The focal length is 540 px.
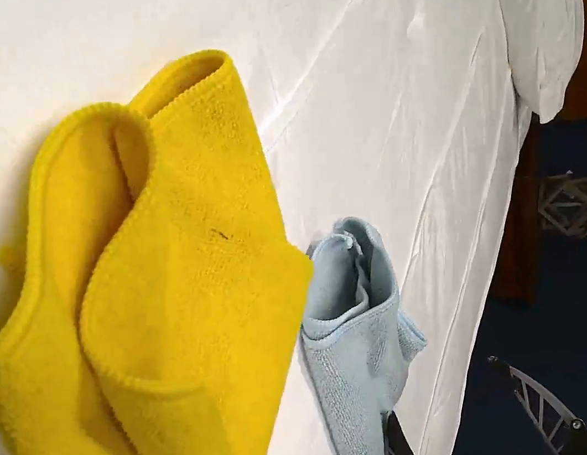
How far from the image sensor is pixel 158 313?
0.154m

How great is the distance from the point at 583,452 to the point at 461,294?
0.529 m

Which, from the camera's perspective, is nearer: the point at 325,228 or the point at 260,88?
the point at 260,88

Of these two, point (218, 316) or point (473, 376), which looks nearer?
point (218, 316)

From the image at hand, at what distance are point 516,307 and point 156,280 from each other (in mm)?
2063

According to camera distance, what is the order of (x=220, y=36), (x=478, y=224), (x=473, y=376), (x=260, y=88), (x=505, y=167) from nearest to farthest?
1. (x=220, y=36)
2. (x=260, y=88)
3. (x=478, y=224)
4. (x=505, y=167)
5. (x=473, y=376)

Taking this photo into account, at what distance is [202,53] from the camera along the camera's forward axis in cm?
19.6

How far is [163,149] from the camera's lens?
0.175m

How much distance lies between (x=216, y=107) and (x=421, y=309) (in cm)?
47.6

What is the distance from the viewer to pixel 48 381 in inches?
4.40

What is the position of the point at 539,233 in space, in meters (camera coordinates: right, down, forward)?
(0.941, 0.010, 2.167)

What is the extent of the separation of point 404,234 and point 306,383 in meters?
0.273

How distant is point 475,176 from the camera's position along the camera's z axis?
3.054 ft

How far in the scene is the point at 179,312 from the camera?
0.163 meters

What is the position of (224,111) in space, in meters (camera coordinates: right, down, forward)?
(-0.023, -0.042, 0.196)

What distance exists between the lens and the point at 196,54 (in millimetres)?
197

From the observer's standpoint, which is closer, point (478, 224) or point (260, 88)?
point (260, 88)

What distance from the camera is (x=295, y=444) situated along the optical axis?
290mm

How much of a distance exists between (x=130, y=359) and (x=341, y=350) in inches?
7.56

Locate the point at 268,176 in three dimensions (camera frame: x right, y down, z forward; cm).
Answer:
(-0.9, -2.2, 22.8)

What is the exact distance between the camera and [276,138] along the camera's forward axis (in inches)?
11.02

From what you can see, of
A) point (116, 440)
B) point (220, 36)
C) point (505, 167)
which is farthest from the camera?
point (505, 167)

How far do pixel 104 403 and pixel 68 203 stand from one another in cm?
5.3
